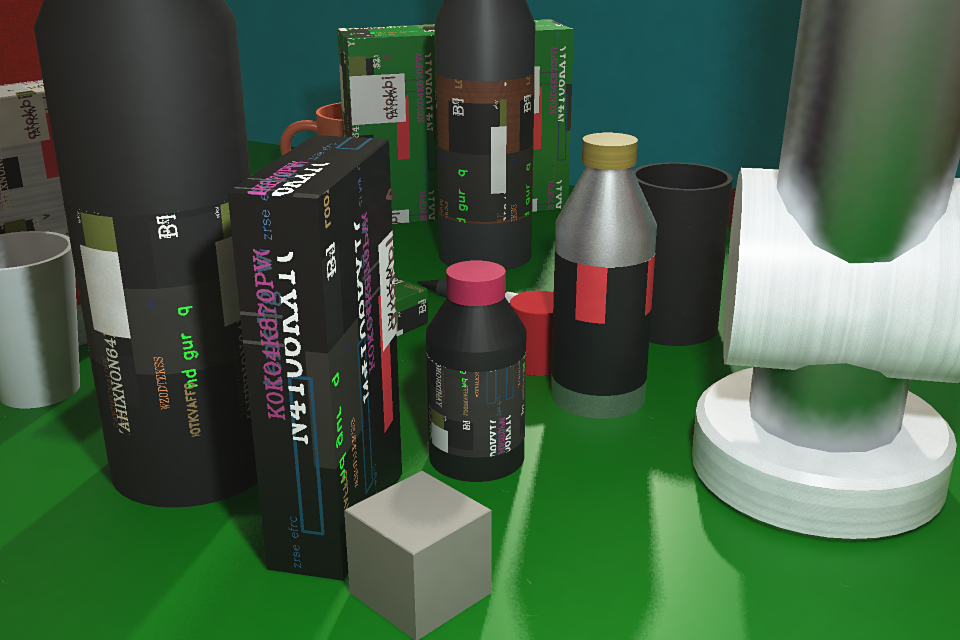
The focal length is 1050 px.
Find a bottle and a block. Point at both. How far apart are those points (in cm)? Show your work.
Bottle: pixel (603, 285), depth ≈ 58.0 cm
Block: pixel (419, 553), depth ≈ 42.4 cm
Offset in the image plane ≈ 14.6 cm
Depth offset = 58.0 − 42.4 = 15.6 cm
Straight-line distance = √(offset in the image plane² + depth offset²) = √(14.6² + 15.6²) = 21.4 cm
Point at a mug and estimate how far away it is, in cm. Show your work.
Position in the image: (686, 248)
Edges: (681, 163), (698, 343)
Size in the image = √((698 − 681)² + (343 − 163)²) = 181 px
Physical size ≈ 12.4 cm
Distance = focal length × physical size ÷ size in the image = 1050 × 12.4 ÷ 181 = 71.9 cm
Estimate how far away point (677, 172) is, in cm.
72.0
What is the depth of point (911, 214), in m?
0.451
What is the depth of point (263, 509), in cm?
47.0
